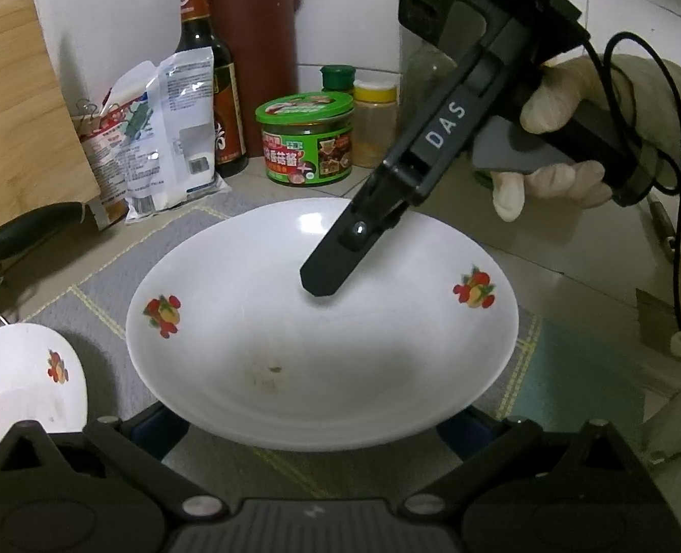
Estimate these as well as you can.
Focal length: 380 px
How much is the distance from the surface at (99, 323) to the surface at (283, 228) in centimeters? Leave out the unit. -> 15.1
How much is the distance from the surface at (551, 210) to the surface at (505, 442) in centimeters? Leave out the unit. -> 36.2
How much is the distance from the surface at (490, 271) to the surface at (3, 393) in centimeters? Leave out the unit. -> 30.6
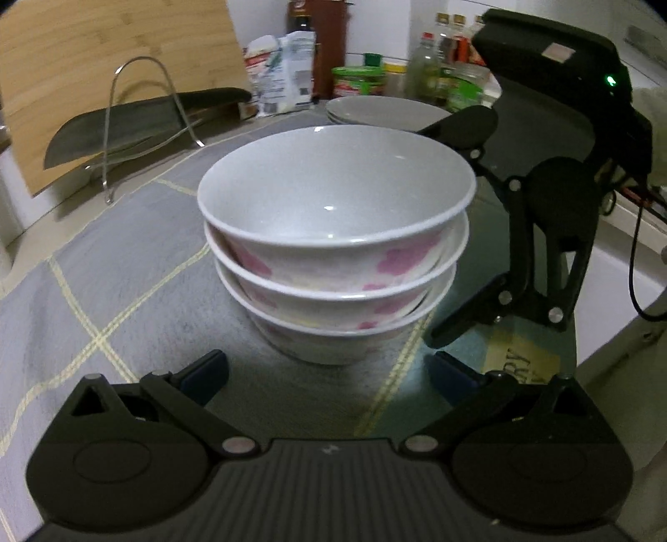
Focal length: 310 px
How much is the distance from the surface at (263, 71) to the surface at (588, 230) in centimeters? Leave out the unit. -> 50.3
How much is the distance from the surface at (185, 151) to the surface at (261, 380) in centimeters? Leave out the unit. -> 35.0
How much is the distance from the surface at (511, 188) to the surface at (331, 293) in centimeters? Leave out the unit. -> 12.3
